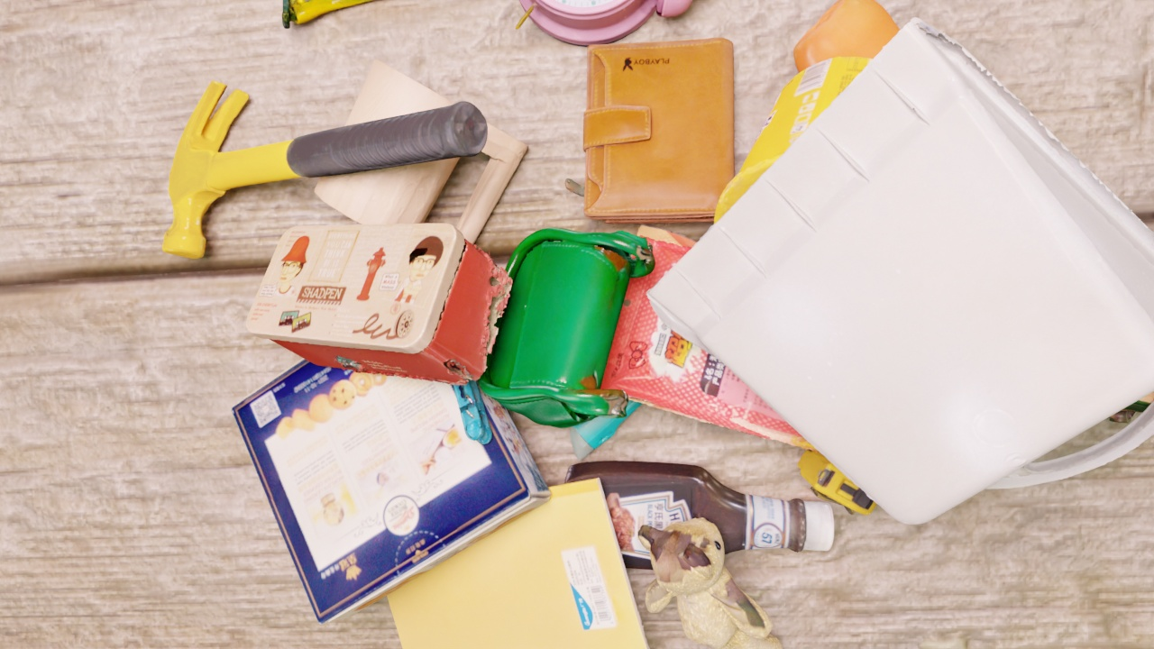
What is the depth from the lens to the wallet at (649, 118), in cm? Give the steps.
Edges: (658, 42), (658, 222)
True span across the view: about 12.9 cm
Span in the image = 222 - 42 = 180 px
Focal length: about 830 px
Distance = focal length * true span / span in the image = 830 * 12.9 / 180 = 59.5 cm
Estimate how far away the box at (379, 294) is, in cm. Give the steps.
Edges: (261, 281), (503, 313)
True span across the view: about 16.6 cm
Span in the image = sqrt((503 - 261)^2 + (313 - 281)^2) = 244 px
Distance = focal length * true span / span in the image = 830 * 16.6 / 244 = 56.5 cm
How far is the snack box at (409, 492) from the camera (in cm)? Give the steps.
Edges: (278, 526), (508, 412)
True span across the view: about 18.8 cm
Span in the image = sqrt((508 - 278)^2 + (526 - 412)^2) = 257 px
Distance = focal length * true span / span in the image = 830 * 18.8 / 257 = 60.7 cm
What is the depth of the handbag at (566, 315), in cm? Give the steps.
Edges: (588, 233), (550, 426)
True span across the view: about 13.4 cm
Span in the image = sqrt((588 - 550)^2 + (426 - 233)^2) = 197 px
Distance = focal length * true span / span in the image = 830 * 13.4 / 197 = 56.5 cm
